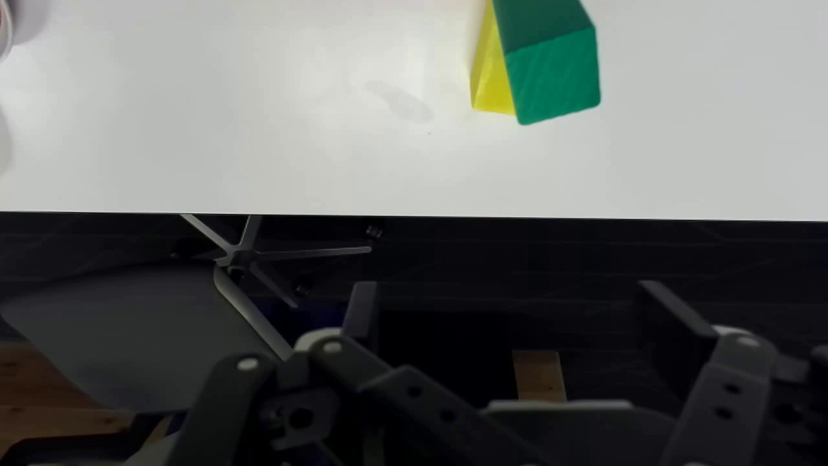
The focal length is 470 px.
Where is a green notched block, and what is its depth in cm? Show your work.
Location: (547, 30)
Edge pixels: (505, 63), (596, 44)
Apparent size = √((596 − 505)² + (63 − 44)²) = 93 px
Actual size ≈ 2.9 cm
Depth = focal length × actual size ÷ apparent size = 470 × 2.9 ÷ 93 = 14.7 cm
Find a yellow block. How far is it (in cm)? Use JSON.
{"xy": [490, 78], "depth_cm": 22.6}
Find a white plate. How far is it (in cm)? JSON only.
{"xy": [7, 28], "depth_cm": 23.8}
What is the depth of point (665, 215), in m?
0.319
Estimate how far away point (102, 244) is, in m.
1.489
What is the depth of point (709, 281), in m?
1.451
